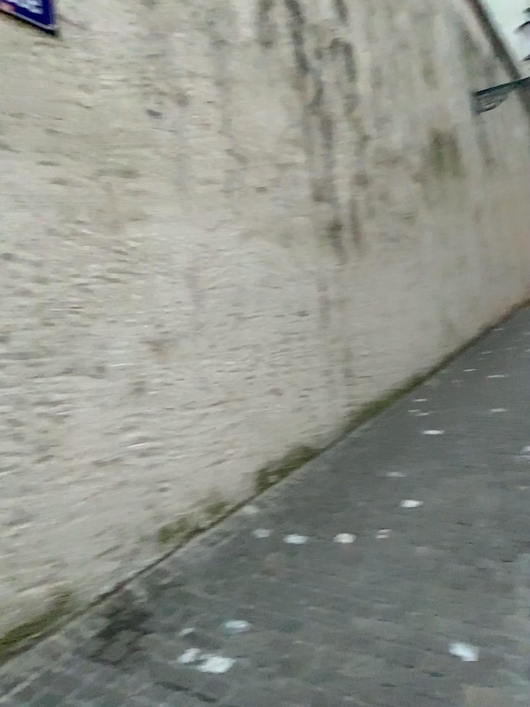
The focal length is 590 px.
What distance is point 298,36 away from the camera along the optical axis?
14.1 ft

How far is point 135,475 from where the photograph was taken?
8.85ft

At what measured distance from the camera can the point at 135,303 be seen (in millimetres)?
2803

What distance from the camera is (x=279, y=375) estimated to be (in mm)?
3752

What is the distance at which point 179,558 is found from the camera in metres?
2.83

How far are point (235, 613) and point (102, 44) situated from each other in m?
2.61

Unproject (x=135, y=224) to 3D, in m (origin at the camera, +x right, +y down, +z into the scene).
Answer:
(-0.62, -0.59, 2.85)

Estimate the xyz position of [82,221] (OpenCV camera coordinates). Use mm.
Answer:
(-796, -549, 2582)

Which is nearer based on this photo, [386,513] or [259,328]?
[386,513]

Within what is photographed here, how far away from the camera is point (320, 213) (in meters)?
4.38

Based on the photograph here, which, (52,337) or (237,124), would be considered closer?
(52,337)

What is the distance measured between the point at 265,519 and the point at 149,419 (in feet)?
2.99

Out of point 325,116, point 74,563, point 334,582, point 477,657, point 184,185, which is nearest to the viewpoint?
point 477,657

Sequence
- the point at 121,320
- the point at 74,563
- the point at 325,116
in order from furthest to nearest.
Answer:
the point at 325,116, the point at 121,320, the point at 74,563

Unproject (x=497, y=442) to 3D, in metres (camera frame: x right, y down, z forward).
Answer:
(1.64, 0.68, 4.12)

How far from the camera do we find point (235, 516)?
3260 mm

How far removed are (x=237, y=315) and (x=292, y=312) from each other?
615mm

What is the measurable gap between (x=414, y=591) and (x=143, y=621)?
1118 millimetres

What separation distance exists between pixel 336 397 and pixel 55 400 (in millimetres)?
2451

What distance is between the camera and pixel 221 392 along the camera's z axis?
327 centimetres

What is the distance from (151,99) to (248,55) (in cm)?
108

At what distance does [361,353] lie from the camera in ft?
15.8

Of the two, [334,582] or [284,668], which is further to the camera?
[334,582]
